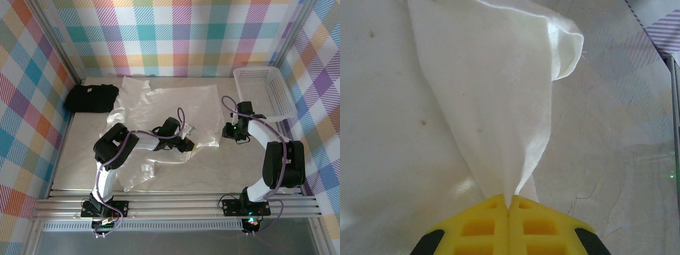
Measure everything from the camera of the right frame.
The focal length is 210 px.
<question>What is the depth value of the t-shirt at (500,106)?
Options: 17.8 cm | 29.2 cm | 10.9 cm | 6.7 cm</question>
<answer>10.9 cm</answer>
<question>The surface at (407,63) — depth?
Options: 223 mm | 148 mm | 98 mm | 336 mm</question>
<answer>98 mm</answer>
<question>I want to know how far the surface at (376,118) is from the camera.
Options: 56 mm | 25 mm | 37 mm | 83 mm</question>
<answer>83 mm</answer>
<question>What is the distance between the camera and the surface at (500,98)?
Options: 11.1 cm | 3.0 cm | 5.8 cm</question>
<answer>11.1 cm</answer>
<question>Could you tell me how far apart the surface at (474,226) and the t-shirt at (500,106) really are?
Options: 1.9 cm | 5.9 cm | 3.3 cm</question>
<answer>5.9 cm</answer>
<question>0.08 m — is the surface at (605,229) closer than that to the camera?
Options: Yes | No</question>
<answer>No</answer>
